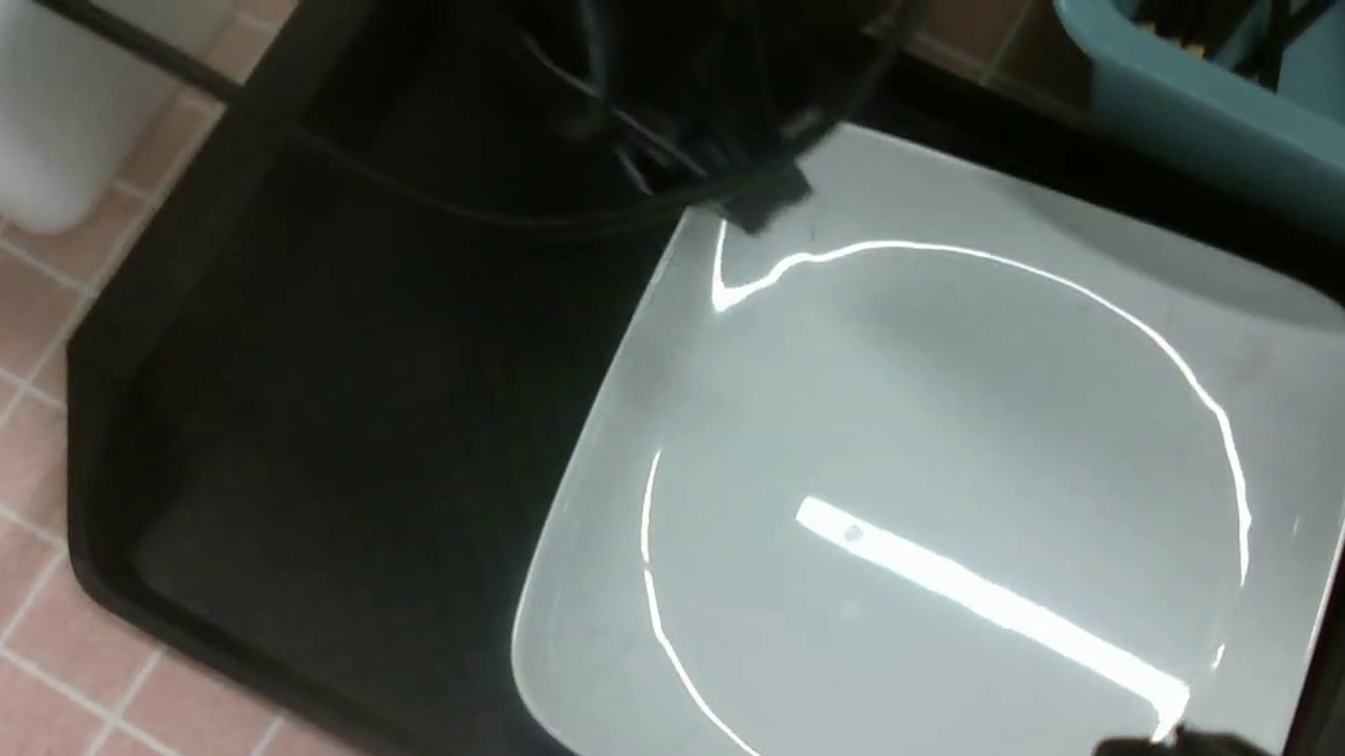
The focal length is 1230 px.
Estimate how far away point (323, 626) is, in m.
0.418
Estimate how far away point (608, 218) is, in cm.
44.7
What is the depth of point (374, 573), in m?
0.422
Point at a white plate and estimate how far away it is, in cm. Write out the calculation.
Position in the image: (947, 523)
Edges: (596, 402), (1304, 674)
Span in pixels = sqrt((1304 - 596)^2 + (674 - 402)^2) = 758 px
True span ≈ 25.4 cm
Depth = focal length * true span / span in pixels = 1230 * 25.4 / 758 = 41.2 cm
